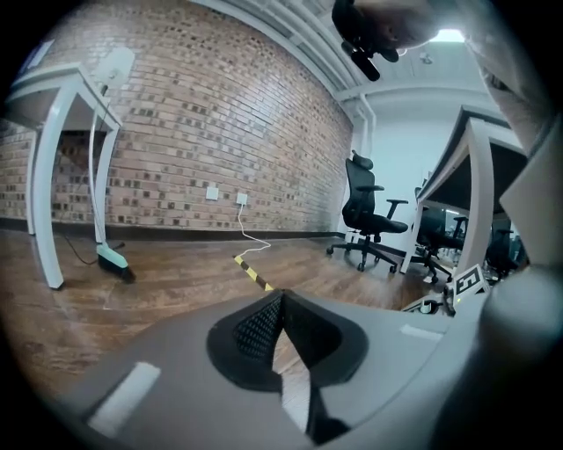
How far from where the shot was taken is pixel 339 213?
2416 millimetres

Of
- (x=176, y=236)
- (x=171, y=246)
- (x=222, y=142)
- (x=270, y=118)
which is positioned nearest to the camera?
(x=171, y=246)

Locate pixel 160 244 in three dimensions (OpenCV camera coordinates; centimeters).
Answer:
(-81.2, 13.4, 70.3)

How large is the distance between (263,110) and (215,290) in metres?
1.456

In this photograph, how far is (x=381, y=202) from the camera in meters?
1.836

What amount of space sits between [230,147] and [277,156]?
48.2 centimetres

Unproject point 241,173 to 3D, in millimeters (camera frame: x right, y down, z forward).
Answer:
(-338, -436, 1055)

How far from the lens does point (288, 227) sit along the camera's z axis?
156.5 centimetres

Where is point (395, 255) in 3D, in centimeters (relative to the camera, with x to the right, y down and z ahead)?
(177.2, 47.5, 166.0)

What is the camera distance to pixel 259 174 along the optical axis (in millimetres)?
1167

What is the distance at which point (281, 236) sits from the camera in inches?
59.57

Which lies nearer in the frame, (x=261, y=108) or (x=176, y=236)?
(x=176, y=236)

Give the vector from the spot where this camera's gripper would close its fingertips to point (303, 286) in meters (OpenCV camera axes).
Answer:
(0.102, 0.263, 0.522)

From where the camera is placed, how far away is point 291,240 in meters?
1.569

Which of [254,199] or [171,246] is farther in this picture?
[254,199]

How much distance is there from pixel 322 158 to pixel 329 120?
676 mm

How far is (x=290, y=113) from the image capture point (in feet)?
3.953

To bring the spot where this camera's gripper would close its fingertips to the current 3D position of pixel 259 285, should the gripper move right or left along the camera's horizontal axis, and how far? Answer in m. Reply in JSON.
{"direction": "left", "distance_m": 0.113}

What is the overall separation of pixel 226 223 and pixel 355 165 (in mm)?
1452

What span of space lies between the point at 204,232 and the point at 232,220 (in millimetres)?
256

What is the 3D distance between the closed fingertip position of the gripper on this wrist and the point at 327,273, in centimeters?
82.3

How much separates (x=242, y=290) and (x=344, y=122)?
2893 millimetres

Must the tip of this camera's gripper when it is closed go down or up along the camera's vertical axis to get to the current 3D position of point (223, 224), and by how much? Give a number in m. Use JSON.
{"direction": "up", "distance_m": 0.056}

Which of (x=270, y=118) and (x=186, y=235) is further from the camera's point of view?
(x=270, y=118)

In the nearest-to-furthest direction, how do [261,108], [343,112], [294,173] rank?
[261,108] → [294,173] → [343,112]

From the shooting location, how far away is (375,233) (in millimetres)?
1070

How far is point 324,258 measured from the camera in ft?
3.619
